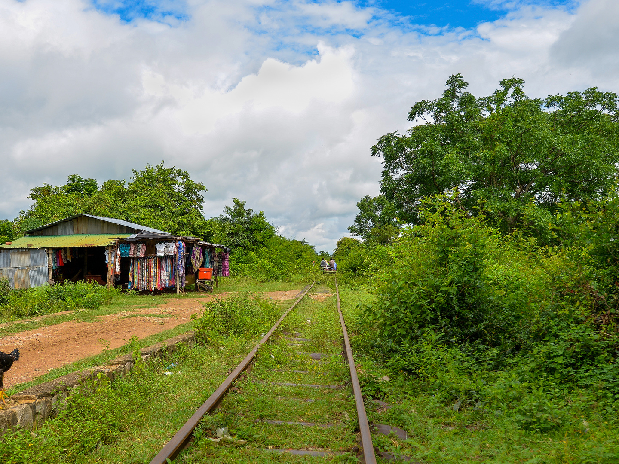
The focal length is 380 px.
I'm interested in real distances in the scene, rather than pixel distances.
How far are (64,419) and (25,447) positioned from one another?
601mm

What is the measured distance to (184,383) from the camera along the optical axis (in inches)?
204

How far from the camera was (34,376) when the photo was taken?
5.30m

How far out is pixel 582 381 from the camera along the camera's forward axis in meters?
4.40

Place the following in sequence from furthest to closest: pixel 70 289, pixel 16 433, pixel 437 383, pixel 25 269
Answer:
pixel 25 269, pixel 70 289, pixel 437 383, pixel 16 433

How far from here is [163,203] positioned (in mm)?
30292

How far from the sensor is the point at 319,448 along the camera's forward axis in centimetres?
345

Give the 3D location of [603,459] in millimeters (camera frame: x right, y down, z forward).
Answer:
(2213, 1715, 2922)

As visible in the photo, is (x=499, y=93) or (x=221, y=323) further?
(x=499, y=93)

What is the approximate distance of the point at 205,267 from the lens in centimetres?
2109

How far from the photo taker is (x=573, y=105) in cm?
2343

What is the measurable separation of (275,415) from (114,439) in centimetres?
160

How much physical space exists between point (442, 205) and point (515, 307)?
2.05m

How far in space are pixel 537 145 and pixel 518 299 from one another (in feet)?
49.8

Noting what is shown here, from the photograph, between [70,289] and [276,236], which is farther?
[276,236]

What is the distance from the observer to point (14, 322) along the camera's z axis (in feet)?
31.4

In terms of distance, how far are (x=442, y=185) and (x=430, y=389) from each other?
17.7 meters

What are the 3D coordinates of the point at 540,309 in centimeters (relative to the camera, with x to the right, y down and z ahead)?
(342, 115, 574)

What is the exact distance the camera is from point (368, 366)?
5690mm

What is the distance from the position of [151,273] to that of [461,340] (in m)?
14.9

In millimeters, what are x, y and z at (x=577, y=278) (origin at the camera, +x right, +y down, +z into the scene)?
(3728, 650, 5388)

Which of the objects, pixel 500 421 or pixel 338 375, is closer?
pixel 500 421

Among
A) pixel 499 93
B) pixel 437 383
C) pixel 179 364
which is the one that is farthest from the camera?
pixel 499 93
